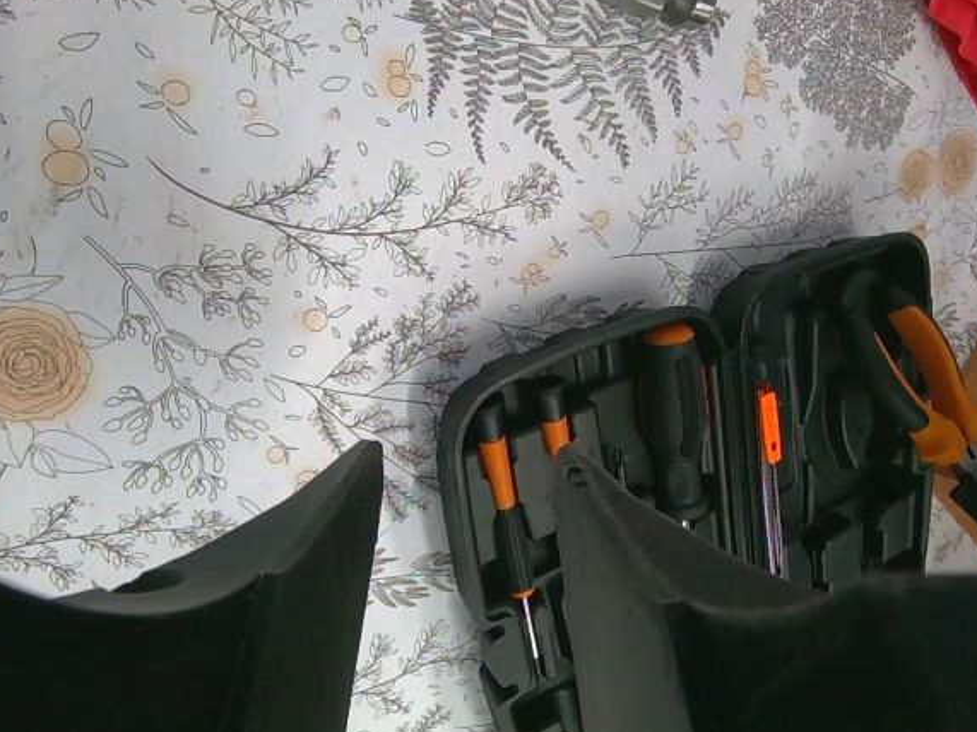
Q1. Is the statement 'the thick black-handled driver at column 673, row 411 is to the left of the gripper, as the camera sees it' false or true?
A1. false

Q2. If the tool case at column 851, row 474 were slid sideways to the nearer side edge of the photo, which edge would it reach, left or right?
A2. right

